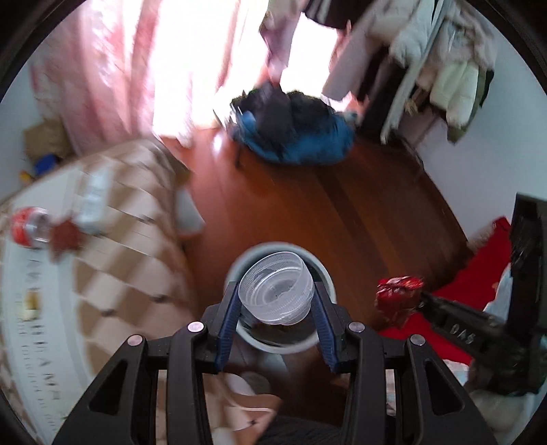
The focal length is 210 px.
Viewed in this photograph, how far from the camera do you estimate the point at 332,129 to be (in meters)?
0.912

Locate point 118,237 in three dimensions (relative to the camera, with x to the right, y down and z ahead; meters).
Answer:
(-0.231, 0.008, 0.246)

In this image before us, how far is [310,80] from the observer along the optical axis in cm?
99.6

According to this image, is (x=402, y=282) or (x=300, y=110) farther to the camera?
(x=300, y=110)

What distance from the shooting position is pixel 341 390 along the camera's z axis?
1.937 feet

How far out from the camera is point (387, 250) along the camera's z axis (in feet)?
3.143

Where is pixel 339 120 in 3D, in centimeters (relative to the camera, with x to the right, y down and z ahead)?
(32.2, -55.8, 91.4)

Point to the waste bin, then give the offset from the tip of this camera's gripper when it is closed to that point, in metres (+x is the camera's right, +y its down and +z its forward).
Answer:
(325, 274), offset (0.122, 0.068, 0.364)

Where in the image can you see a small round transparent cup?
[275, 287]

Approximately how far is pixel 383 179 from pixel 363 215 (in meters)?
0.430

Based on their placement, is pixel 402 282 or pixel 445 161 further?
pixel 445 161

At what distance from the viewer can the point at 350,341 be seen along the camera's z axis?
7.2 centimetres

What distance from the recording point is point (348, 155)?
1263 millimetres

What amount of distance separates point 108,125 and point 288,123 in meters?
0.811

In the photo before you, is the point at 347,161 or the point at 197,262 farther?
the point at 347,161

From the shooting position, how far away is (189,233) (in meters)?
0.732

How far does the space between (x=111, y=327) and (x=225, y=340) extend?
232mm

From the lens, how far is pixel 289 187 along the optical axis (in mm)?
980

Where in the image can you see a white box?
(92, 202)

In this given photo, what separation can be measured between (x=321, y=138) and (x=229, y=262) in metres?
0.698

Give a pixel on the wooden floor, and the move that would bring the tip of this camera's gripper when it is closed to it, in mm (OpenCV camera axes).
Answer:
[342,212], offset (330, -129, 861)

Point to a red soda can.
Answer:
(29, 226)
